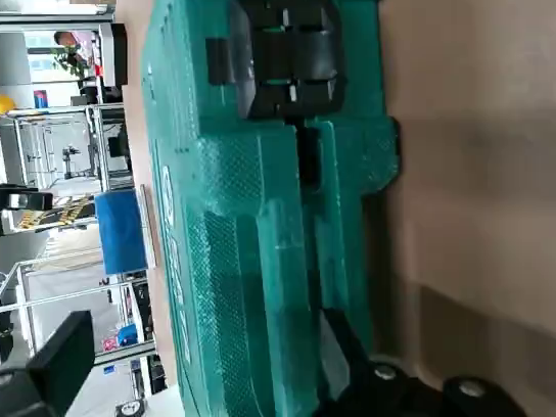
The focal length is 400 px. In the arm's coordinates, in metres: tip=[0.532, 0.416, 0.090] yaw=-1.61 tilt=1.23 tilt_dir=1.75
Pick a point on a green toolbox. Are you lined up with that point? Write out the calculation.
Green toolbox: pixel (272, 133)
Spot straight below the gripper: (389, 269)
Error right in the picture ≈ -0.005 m
Error up in the picture ≈ 0.068 m
Picture right, in the arm's axes = (cos(yaw), sin(yaw)) = (cos(-1.61), sin(-1.61)) = (-0.039, -0.999)
Picture up, in the arm's axes = (-sin(yaw), cos(yaw)) = (0.999, -0.039)
Move = error right · picture right + error up · picture up = -0.005 · (-0.039, -0.999) + 0.068 · (0.999, -0.039) = (0.068, 0.002) m
Target = tip + move = (0.532, 0.416) + (0.068, 0.002) = (0.600, 0.418) m
Distance to move = √(0.068² + 0.002²) = 0.068 m
Lined up (within 0.02 m)? 0.068 ≥ 0.02, so no
